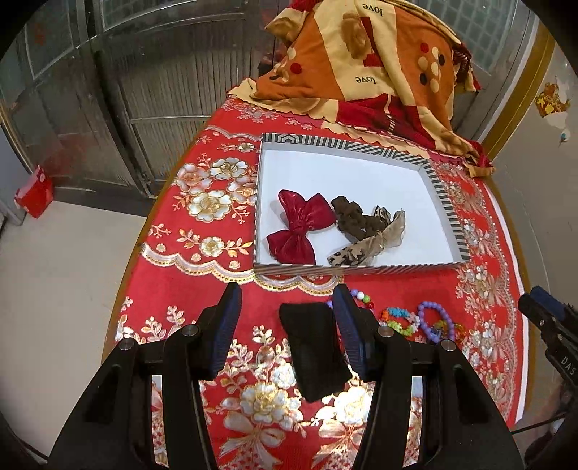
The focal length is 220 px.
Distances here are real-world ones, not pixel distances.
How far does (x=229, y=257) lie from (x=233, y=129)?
10.58 inches

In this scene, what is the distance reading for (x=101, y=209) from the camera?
1172 millimetres

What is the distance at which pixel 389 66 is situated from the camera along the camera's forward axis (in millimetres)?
393

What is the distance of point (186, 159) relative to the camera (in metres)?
0.32

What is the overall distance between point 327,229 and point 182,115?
2.776 feet

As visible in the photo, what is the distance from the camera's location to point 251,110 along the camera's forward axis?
0.43 metres

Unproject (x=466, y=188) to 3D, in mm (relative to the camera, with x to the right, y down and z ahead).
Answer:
(443, -117, 406)

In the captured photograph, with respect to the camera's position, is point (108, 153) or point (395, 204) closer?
point (395, 204)

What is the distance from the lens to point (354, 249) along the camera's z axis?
244mm

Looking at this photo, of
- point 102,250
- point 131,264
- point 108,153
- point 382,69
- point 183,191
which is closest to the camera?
point 131,264

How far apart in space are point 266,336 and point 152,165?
3.956 ft

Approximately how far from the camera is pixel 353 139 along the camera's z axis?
0.42 metres

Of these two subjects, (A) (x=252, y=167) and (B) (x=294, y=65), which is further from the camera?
(B) (x=294, y=65)

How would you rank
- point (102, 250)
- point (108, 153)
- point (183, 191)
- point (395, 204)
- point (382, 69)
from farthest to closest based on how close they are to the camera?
point (102, 250), point (108, 153), point (382, 69), point (395, 204), point (183, 191)

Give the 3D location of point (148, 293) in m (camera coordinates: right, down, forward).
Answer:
(-0.165, 0.067, 0.223)

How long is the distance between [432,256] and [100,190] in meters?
1.82

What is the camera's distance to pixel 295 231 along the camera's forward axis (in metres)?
0.27

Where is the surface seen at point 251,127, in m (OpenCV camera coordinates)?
(-0.068, -0.217, 0.402)

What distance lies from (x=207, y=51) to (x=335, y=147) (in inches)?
24.15

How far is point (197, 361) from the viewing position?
6.6 centimetres

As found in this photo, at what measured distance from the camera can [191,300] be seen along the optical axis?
0.23 meters

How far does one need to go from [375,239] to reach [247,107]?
0.40m

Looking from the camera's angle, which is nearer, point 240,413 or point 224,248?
point 240,413
